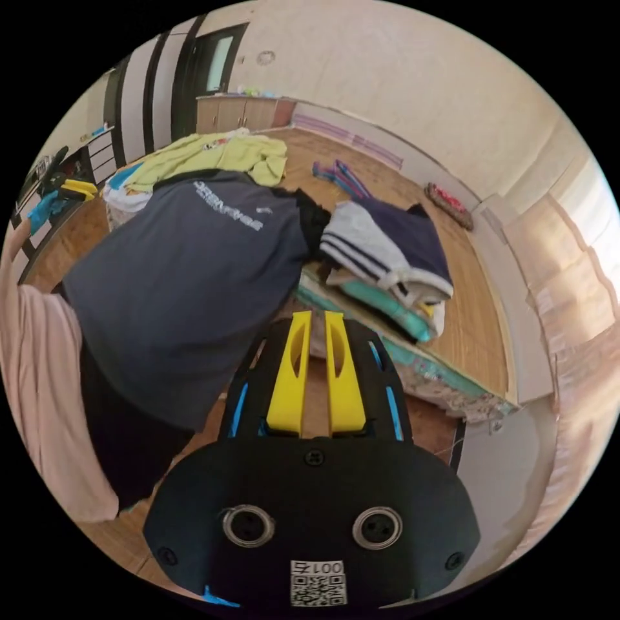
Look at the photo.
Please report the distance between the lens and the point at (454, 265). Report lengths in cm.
From the lens, the point at (454, 265) is about 85.1 cm away.
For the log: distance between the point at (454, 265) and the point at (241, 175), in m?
The real-world distance between the point at (454, 265) and the point at (241, 175) is approximately 1.166 m.
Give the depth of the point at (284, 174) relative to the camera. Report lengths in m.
Along the camera's viewing axis, the point at (284, 174) is 0.670 m out.
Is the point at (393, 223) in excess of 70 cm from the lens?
No
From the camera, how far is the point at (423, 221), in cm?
Measured from the camera, the point at (423, 221) is 41.9 cm away.
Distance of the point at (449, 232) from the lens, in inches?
In camera coordinates, the point at (449, 232) has a depth of 44.9 in.
